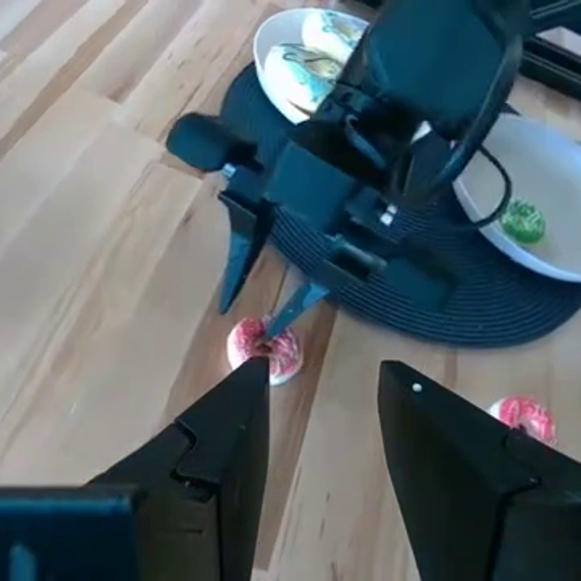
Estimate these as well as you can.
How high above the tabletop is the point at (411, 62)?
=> Its height is 19.7 centimeters.
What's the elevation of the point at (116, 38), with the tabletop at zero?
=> It's 0.0 centimeters up.
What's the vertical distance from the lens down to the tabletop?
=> The camera is at 31.2 centimeters.
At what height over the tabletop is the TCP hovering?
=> I'd estimate 21.6 centimeters.
